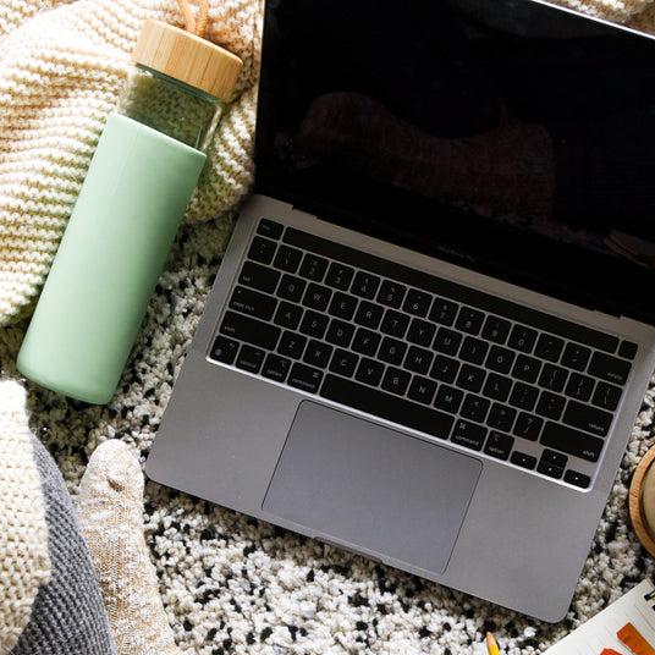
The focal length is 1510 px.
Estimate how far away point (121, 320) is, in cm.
99.2
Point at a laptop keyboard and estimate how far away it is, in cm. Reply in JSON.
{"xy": [423, 352], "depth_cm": 99.7}
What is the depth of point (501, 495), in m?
0.993
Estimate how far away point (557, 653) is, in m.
1.005
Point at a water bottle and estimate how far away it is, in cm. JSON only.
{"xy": [127, 214], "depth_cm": 97.7}
